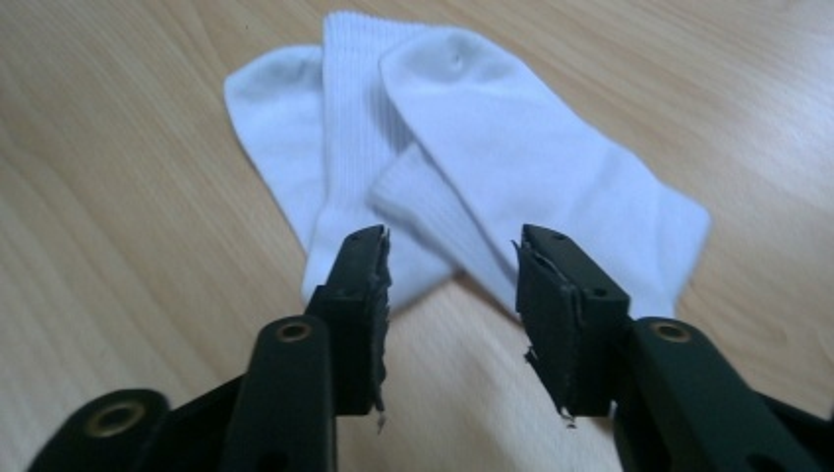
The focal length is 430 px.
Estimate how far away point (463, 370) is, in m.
0.153
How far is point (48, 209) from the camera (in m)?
0.188
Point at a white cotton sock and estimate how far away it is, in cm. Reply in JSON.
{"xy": [534, 170], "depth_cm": 17.8}
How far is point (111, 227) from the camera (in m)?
0.183
